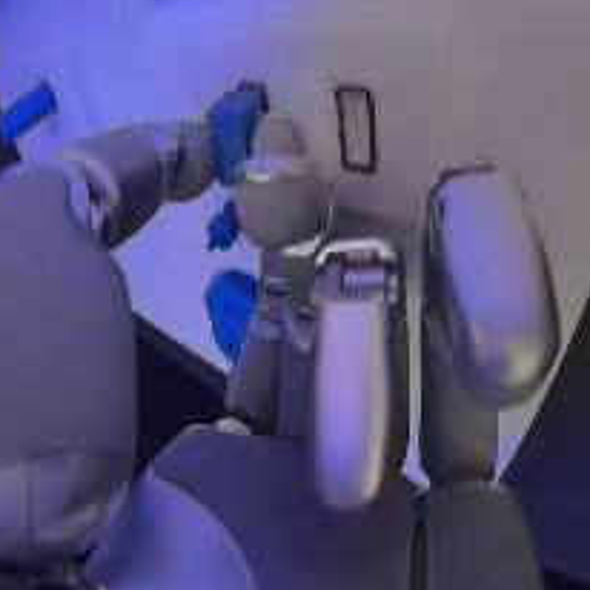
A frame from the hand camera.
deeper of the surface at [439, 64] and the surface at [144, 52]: The surface at [144, 52]
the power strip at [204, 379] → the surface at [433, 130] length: Not visible
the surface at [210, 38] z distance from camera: 12.0 centimetres
